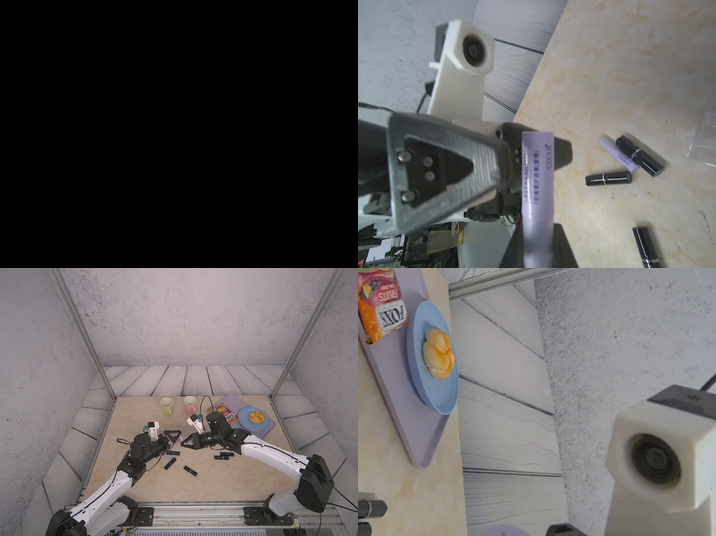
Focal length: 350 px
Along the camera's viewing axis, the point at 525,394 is 84.7 centimetres out.
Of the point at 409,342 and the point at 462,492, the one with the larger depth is the point at 462,492.
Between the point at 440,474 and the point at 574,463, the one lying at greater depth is the point at 574,463.
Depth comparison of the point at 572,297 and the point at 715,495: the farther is the point at 572,297.
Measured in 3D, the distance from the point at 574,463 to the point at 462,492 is 26.3 centimetres.
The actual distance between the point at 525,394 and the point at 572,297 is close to 25.2 centimetres.
